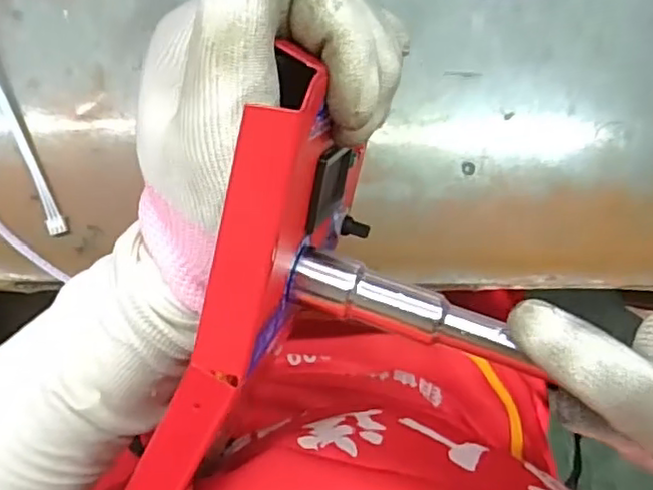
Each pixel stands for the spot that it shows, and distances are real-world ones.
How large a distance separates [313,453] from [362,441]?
0.03 meters

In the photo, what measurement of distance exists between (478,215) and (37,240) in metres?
0.23

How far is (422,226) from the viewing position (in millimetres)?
353

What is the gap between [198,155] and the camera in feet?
0.57

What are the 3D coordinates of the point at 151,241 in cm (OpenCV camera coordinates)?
(-5.6, -0.1, 20.6)

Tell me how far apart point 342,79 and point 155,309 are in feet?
0.31

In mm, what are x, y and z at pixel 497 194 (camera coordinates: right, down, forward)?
(94, -27, 358)

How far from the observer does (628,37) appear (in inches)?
14.62

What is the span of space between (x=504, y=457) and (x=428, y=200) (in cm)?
13.6

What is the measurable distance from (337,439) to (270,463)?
3.8cm

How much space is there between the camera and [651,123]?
0.37 meters

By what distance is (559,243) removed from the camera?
364mm

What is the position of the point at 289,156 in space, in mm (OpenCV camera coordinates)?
(-10, -23, 171)

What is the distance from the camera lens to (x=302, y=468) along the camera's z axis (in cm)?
24.1

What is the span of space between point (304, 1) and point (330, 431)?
6.87 inches

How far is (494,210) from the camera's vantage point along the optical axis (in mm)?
359

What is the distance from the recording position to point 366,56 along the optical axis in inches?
7.03

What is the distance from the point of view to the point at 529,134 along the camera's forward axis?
35.9cm
